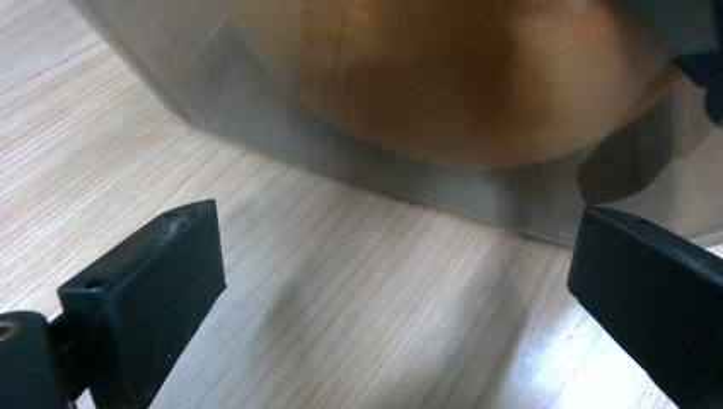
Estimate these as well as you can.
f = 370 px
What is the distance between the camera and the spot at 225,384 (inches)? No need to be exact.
4 in
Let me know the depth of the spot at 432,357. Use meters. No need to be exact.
0.11 m
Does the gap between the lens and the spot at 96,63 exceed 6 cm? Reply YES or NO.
YES
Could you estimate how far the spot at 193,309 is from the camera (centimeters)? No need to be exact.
8 cm
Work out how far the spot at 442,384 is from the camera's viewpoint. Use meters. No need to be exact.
0.11 m
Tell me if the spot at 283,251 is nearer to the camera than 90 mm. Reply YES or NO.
NO
